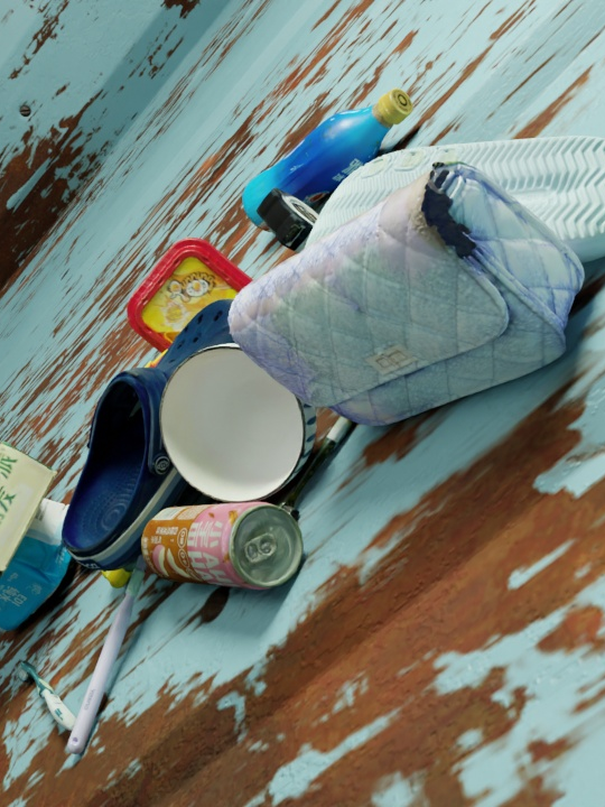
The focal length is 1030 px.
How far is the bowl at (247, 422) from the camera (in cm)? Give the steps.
Edge pixels: (171, 376), (292, 478)
Actual size: about 11.8 cm
Apparent size = sqrt((292 - 171)^2 + (478 - 376)^2) = 158 px
Distance = focal length * actual size / apparent size = 1030 * 11.8 / 158 = 76.9 cm
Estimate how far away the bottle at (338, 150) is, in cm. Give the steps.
Edge pixels: (250, 219), (406, 92)
Actual size: about 20.5 cm
Apparent size = sqrt((406 - 250)^2 + (219 - 92)^2) = 201 px
Distance = focal length * actual size / apparent size = 1030 * 20.5 / 201 = 105.0 cm
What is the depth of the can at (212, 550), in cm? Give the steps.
Edge pixels: (140, 545), (303, 545)
Actual size: about 11.6 cm
Apparent size = 303 - 140 = 163 px
Distance = focal length * actual size / apparent size = 1030 * 11.6 / 163 = 73.3 cm
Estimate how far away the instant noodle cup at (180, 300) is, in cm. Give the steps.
Edge pixels: (139, 335), (221, 253)
Actual size: about 12.0 cm
Apparent size = sqrt((221 - 139)^2 + (335 - 253)^2) = 116 px
Distance = focal length * actual size / apparent size = 1030 * 12.0 / 116 = 106.6 cm
